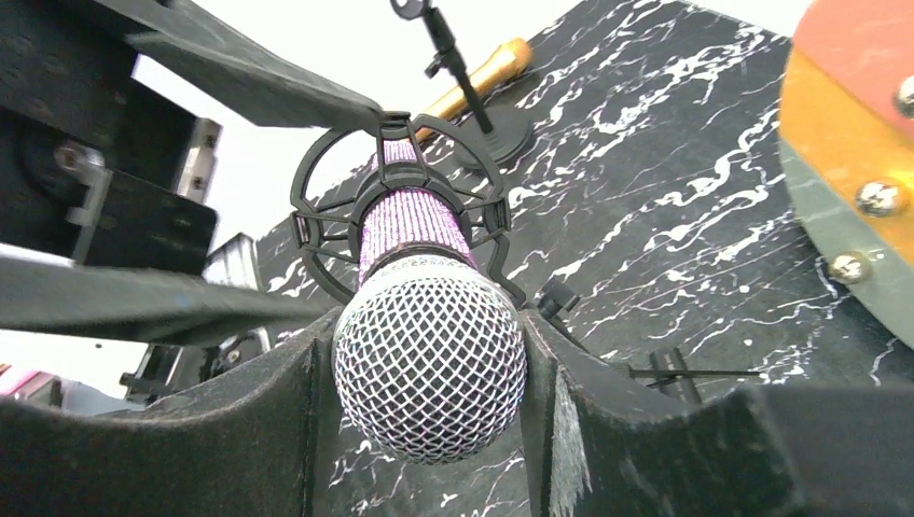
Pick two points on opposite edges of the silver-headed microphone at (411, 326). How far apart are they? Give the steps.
Physical span: about 4.4 cm
Opposite edges: (336, 326), (520, 326)
Apparent span = 520 - 336 = 184 px
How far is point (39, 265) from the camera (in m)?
0.134
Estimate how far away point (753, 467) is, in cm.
3.6
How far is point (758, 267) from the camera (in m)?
0.400
